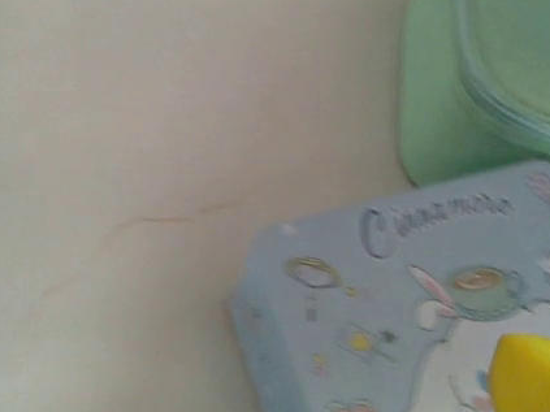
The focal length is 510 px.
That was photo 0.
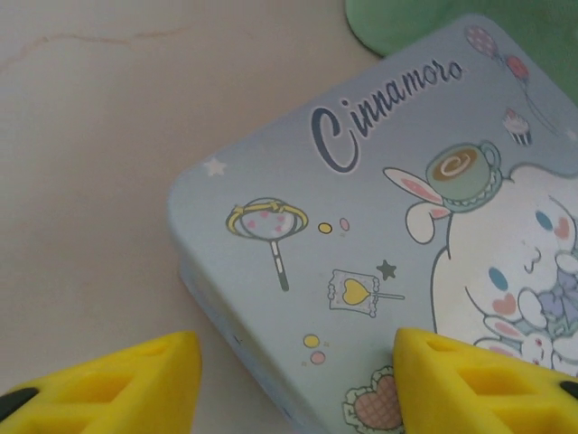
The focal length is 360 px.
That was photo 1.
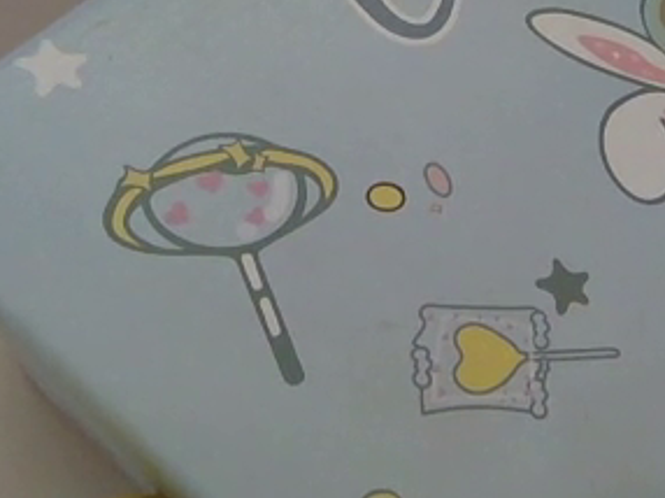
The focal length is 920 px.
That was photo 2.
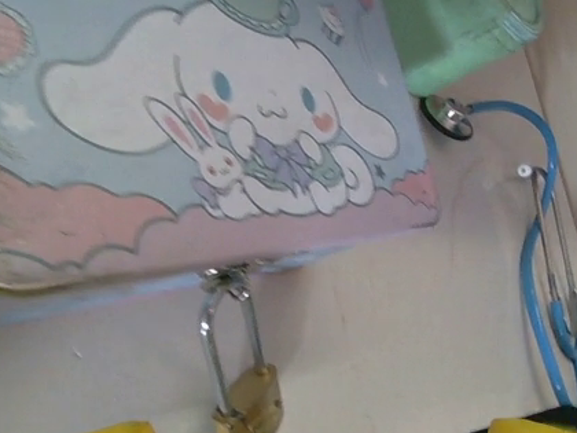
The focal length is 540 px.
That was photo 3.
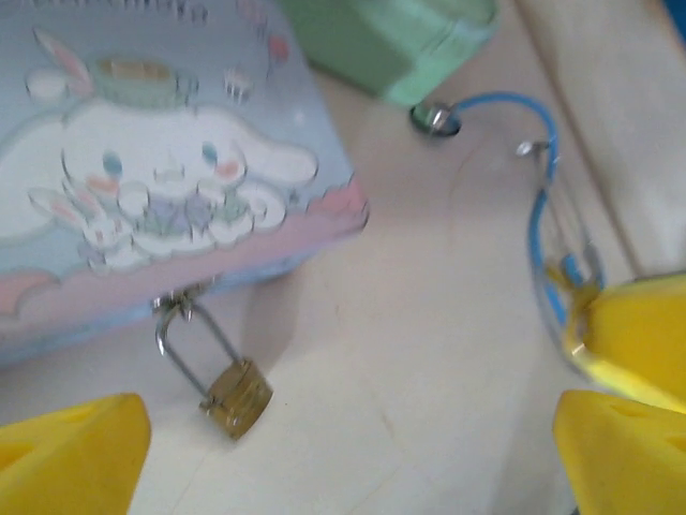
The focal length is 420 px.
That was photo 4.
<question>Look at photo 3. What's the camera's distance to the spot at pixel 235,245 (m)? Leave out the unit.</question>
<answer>0.129</answer>
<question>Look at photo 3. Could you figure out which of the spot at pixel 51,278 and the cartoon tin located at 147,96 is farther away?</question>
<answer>cartoon tin located at 147,96</answer>
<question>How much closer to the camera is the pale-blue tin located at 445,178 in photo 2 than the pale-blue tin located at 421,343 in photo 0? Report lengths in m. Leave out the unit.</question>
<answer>0.111</answer>
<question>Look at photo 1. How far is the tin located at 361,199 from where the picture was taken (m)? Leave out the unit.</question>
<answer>0.101</answer>
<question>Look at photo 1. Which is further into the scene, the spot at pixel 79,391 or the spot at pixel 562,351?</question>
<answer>spot at pixel 562,351</answer>
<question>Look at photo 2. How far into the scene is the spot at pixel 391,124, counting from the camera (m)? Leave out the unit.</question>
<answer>0.095</answer>
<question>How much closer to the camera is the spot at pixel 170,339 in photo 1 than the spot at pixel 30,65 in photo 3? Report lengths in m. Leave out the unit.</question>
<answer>0.023</answer>
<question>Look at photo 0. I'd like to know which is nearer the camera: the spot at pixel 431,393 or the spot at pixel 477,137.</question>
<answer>spot at pixel 431,393</answer>
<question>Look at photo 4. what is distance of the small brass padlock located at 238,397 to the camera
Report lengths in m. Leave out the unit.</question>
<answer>0.191</answer>
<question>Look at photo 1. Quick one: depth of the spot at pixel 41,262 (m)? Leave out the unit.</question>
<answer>0.142</answer>
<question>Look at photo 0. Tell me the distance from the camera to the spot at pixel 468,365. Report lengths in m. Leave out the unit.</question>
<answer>0.207</answer>
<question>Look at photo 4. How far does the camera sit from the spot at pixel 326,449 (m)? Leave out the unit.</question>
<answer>0.227</answer>
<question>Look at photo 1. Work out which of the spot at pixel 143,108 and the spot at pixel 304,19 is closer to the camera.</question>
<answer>spot at pixel 143,108</answer>
